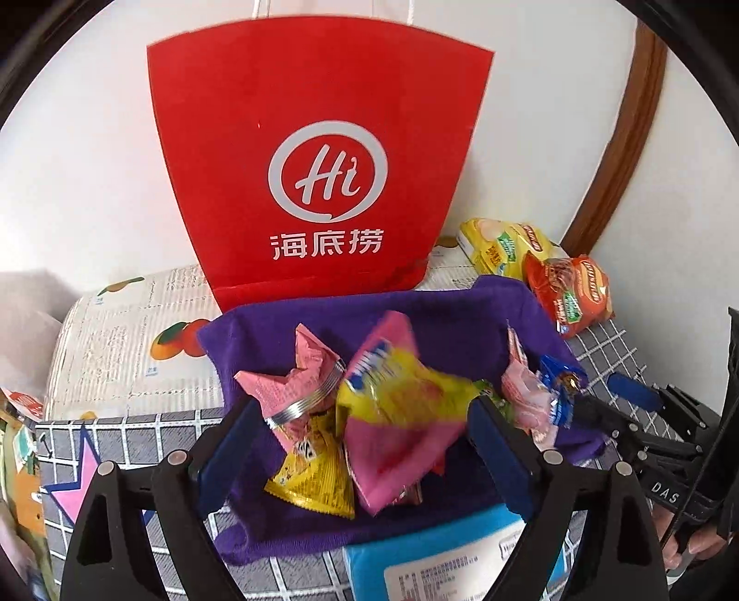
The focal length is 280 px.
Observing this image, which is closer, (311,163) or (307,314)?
(311,163)

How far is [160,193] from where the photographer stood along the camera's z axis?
238 mm

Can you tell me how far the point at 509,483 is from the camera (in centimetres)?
6.9

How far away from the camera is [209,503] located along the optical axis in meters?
0.061

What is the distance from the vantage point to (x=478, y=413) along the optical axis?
0.321ft

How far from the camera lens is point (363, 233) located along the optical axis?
0.231m

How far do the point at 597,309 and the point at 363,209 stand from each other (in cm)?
36.1

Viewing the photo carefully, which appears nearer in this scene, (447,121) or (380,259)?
(447,121)

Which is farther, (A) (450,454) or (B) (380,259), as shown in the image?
(B) (380,259)

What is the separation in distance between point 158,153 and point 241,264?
0.172 metres

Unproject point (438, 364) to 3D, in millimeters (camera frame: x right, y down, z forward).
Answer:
(72, 43, 271)

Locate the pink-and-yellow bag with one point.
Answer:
(397, 416)

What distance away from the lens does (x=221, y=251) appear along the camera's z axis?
210mm

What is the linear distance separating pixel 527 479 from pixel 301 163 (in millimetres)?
202

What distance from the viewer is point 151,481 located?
5.4 centimetres

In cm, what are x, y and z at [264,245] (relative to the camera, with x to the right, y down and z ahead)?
(-8.2, -6.3, 21.8)

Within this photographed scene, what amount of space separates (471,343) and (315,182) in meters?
0.220

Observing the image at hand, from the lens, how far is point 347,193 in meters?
0.195
